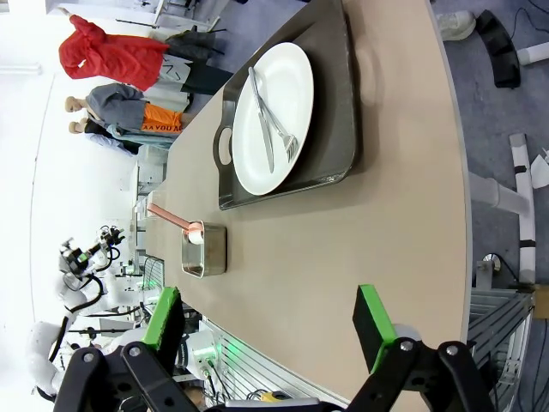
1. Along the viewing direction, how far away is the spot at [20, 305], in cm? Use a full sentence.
The z-distance from the camera to the spot at [20, 305] is 354.1 centimetres.
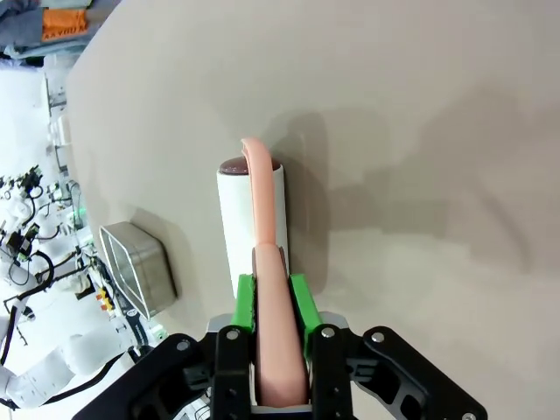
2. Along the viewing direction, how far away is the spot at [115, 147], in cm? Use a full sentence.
The z-distance from the camera to the spot at [115, 147] is 49.1 centimetres.
